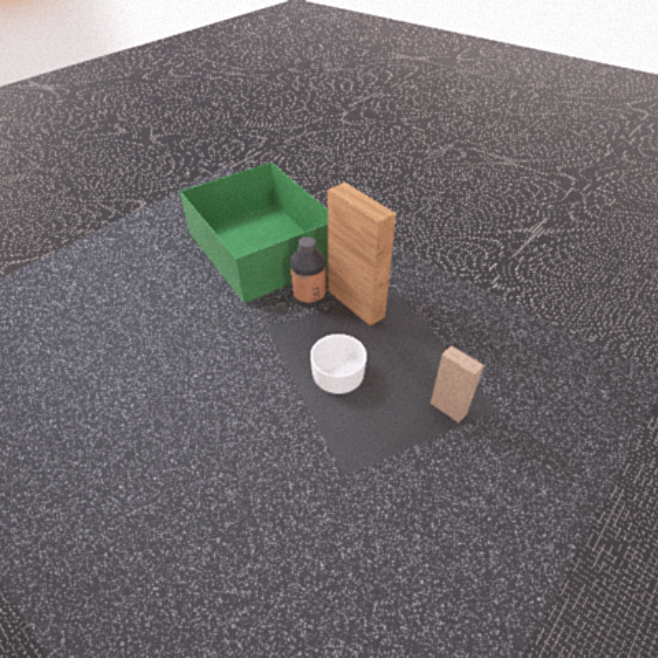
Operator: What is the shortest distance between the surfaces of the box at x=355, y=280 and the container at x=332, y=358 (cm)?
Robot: 8 centimetres
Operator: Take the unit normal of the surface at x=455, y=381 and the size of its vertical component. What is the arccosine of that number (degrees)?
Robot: 90 degrees
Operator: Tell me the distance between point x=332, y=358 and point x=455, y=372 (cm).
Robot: 23 centimetres
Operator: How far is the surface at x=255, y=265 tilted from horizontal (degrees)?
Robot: 90 degrees
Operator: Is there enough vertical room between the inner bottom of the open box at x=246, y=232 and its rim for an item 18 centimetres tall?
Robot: No
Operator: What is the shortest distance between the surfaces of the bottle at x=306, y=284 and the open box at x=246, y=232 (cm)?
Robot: 2 centimetres
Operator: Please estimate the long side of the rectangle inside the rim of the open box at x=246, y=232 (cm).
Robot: 27 centimetres
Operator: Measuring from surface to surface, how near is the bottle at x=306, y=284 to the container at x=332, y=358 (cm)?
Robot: 12 centimetres
